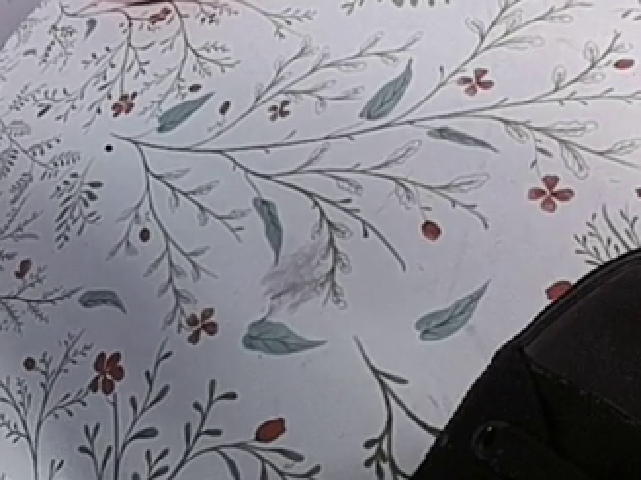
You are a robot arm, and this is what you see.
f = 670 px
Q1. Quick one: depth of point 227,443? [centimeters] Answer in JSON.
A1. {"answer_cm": 21.1}

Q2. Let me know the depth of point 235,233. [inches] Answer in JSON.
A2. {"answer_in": 10.3}

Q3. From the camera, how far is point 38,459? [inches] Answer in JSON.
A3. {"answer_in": 9.6}

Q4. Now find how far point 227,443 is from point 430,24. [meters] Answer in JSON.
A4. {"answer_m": 0.193}

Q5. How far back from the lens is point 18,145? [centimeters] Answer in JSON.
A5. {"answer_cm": 38.7}

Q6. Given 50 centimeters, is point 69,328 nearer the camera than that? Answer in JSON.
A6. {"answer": true}

